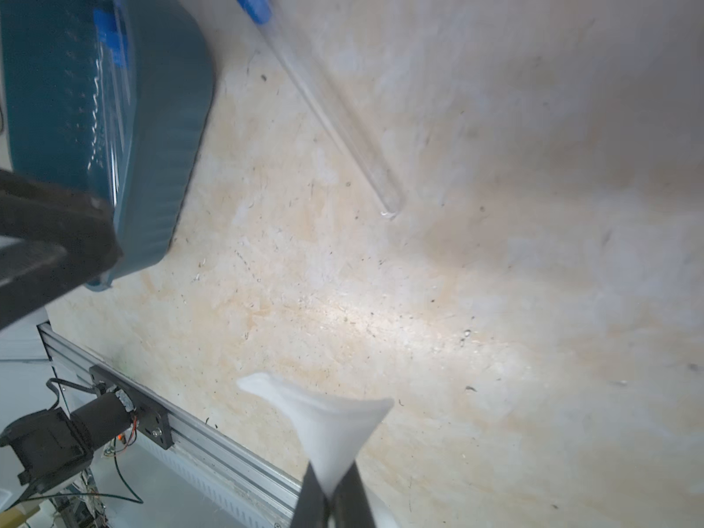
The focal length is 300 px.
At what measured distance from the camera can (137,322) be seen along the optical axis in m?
0.373

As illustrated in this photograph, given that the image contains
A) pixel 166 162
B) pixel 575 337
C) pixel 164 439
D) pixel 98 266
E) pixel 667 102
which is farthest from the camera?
pixel 164 439

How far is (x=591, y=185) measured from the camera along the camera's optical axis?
14.5 cm

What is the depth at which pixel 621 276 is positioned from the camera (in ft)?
0.483

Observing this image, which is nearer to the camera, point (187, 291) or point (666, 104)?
point (666, 104)

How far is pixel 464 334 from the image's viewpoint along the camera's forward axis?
18.6cm

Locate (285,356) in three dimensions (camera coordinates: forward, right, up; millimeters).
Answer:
(263, -61, -80)

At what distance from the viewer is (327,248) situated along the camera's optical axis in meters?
0.216

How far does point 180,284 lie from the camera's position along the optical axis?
30.8 cm

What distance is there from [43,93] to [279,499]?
43.1cm

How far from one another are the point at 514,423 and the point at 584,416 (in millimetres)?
36

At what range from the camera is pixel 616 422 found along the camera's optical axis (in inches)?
6.34

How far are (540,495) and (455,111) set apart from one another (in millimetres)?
222

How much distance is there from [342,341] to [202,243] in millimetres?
163

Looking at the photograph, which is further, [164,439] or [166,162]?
[164,439]

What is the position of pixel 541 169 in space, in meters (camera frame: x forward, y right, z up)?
(0.151, 0.091, 0.042)

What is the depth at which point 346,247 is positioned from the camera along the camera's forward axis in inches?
8.20

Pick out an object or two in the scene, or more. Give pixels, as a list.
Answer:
- white wipe (324, 424)
